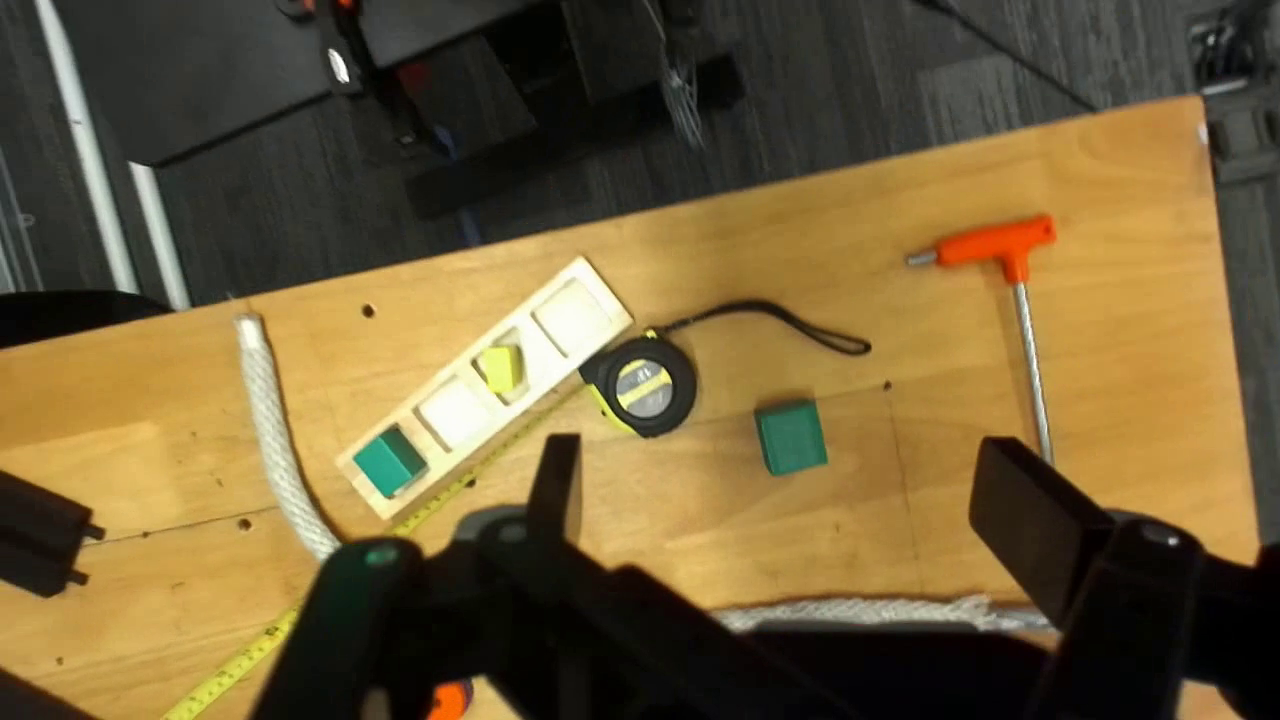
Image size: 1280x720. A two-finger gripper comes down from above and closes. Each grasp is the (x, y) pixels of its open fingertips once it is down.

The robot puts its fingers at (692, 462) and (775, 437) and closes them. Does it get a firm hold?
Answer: No

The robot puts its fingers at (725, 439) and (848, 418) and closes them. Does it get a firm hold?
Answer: Yes

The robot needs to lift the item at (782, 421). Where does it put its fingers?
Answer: [[743, 442], [830, 422]]

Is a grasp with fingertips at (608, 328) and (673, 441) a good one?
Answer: Yes

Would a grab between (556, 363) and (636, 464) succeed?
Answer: No

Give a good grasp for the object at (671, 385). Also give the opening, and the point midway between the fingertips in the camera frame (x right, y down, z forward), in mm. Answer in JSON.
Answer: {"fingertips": [[570, 373], [706, 390]], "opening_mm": 90, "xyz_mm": [-3, 12, 481]}

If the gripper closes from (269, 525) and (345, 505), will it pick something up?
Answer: No

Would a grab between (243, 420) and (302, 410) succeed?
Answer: Yes

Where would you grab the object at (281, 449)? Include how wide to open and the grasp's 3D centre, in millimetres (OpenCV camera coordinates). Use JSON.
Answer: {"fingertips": [[247, 446], [315, 445]], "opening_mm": 46, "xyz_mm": [-245, 56, 497]}

